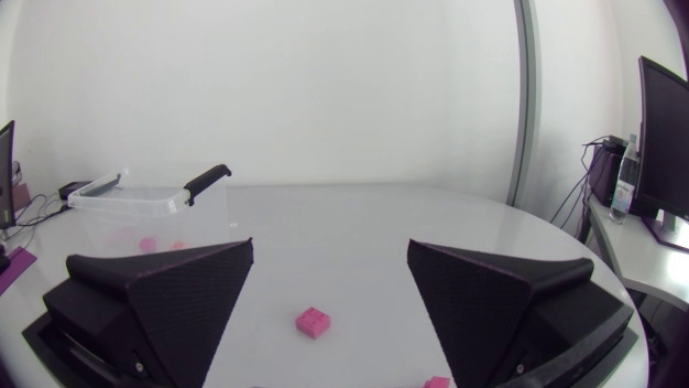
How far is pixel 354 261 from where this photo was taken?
426 millimetres

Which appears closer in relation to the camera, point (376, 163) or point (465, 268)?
point (465, 268)

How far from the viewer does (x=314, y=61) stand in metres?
0.668

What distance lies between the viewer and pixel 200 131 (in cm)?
71.9

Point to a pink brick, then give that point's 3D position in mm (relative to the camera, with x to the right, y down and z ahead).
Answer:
(312, 321), at (-38, 155, 276)

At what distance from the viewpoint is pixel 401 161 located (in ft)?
2.639

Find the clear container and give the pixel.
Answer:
[135, 201]

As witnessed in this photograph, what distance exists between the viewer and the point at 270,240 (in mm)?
488

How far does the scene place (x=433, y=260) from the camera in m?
0.082

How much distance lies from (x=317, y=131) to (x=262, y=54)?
0.301m

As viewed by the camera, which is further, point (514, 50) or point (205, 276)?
point (514, 50)

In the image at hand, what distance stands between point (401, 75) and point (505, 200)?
0.661 metres

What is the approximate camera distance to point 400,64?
2.249 ft

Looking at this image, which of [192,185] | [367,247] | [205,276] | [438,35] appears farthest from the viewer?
[438,35]

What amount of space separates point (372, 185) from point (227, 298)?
73.0 centimetres

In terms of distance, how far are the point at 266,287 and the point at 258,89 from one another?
23.09 inches

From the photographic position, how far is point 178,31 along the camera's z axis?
574mm

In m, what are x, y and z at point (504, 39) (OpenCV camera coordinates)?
(0.602, -0.557, 0.650)

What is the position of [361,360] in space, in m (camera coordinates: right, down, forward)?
(0.022, 0.192, 0.242)
